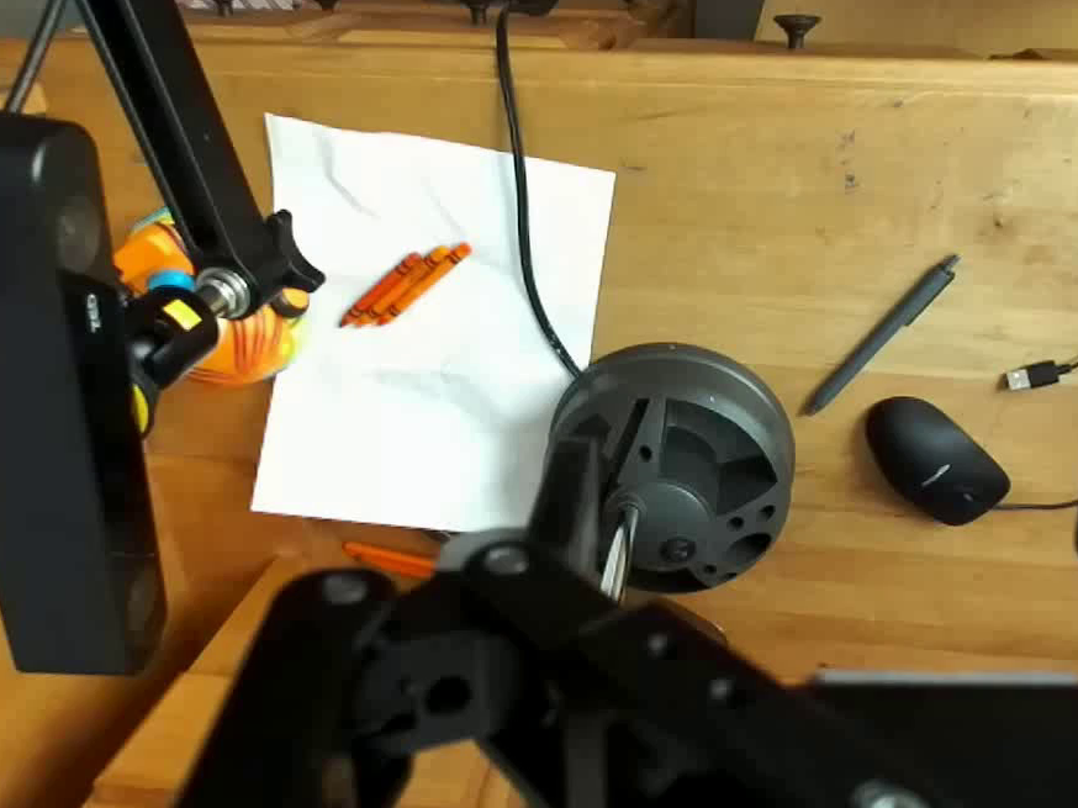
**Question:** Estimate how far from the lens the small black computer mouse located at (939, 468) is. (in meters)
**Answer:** approx. 0.580 m

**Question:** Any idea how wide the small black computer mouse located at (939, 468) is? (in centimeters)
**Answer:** approx. 5.7 cm

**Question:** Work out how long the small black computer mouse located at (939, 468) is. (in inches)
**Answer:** approx. 3.9 in

